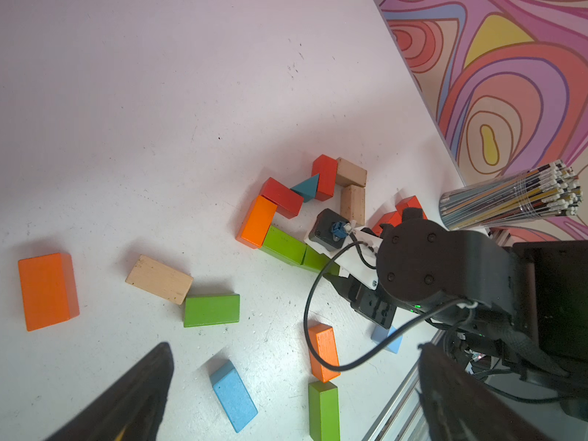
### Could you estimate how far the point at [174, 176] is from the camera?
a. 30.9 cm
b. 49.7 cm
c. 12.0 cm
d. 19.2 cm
a

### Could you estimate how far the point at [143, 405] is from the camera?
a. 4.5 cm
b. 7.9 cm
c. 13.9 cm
b

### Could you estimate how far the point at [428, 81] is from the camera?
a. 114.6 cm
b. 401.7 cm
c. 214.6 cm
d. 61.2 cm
d

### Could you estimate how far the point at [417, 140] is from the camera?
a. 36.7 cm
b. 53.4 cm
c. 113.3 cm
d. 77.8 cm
b

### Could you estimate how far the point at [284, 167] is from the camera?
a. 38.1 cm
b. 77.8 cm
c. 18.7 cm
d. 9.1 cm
a

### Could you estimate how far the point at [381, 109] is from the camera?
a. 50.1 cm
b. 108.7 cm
a

